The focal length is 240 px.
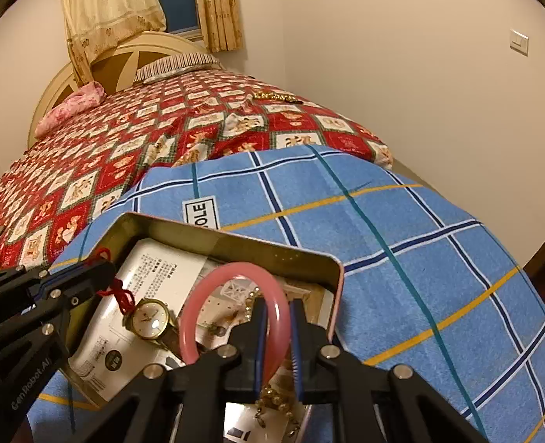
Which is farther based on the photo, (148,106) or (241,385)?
(148,106)

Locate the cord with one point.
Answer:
[121, 295]

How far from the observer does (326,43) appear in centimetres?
135.7

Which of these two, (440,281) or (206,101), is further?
(206,101)

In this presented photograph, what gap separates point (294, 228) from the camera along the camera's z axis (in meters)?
0.22

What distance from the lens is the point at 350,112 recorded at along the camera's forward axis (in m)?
1.48

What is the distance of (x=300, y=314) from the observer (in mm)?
102

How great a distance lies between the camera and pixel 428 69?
2.621ft

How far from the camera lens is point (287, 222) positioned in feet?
0.75

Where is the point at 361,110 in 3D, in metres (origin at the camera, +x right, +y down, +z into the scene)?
(0.575, -0.740, 1.366)

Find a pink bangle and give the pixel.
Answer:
(240, 276)

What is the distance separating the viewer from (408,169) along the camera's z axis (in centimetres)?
120.1

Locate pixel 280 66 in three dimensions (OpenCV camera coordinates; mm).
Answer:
(78, -1549, 2015)

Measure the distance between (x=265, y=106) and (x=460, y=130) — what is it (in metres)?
0.93

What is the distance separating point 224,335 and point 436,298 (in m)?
0.17

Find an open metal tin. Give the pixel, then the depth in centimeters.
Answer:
(244, 247), 17.2 centimeters

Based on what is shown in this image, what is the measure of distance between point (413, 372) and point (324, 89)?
1.94 meters

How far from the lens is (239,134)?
0.39 m

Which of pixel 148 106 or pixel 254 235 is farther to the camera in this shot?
pixel 148 106

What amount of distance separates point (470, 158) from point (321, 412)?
1.19 meters

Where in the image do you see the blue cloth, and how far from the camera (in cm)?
[400, 245], 19.5 cm

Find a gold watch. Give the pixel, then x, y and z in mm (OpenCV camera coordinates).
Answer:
[150, 318], at (-94, 72, 155)
